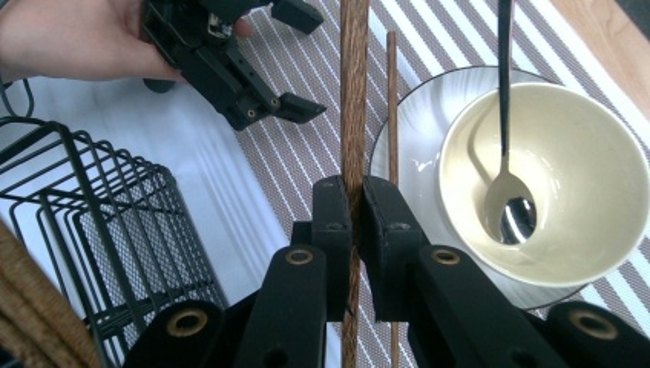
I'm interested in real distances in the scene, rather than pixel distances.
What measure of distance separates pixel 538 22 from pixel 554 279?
0.231 metres

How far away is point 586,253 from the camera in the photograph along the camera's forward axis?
0.201 m

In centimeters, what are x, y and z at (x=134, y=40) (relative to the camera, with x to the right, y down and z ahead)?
(-12.7, -9.6, 22.2)

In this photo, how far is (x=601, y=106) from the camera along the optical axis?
0.196m

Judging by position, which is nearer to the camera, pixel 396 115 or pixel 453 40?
pixel 396 115

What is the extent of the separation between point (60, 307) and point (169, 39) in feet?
0.530

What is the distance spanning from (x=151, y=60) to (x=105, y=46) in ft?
0.091

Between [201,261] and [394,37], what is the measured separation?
231 millimetres

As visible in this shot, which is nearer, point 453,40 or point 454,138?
point 454,138

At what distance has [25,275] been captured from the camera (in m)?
0.094

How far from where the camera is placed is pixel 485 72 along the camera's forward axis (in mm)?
254

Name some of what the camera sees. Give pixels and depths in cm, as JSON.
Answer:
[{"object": "white plate", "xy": [414, 146], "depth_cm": 26.7}, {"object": "cream bowl", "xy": [560, 170], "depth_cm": 23.5}, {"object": "black-handled spoon", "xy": [508, 190], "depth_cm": 22.3}, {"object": "brown chopstick", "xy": [353, 92], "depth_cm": 8.8}]

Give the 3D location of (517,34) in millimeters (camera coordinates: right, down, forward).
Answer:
(170, -131, 291)

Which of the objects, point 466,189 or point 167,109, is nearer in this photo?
point 466,189

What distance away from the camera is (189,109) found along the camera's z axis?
0.296 metres

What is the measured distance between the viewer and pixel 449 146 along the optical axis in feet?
0.686

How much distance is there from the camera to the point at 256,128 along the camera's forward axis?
0.288 metres

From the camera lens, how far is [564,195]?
23.3 cm
